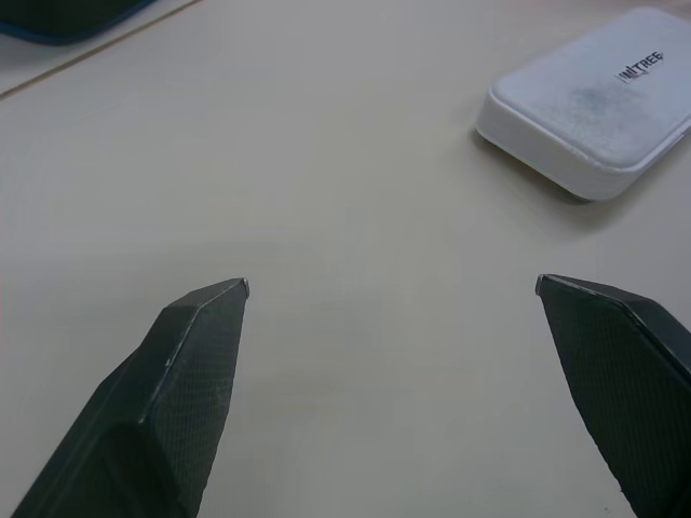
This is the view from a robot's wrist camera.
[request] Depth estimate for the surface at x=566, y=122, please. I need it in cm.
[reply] Estimated at 19.6 centimetres.
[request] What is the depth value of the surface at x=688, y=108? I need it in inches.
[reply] Approximately 8.3 inches.
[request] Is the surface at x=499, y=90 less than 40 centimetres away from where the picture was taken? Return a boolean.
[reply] True
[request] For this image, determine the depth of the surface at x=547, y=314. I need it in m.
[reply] It's roughly 0.096 metres from the lens.
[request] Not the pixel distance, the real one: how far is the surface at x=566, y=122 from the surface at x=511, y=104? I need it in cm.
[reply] About 2.6 centimetres apart.
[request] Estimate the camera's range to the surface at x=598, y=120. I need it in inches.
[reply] I'd estimate 7.8 inches.
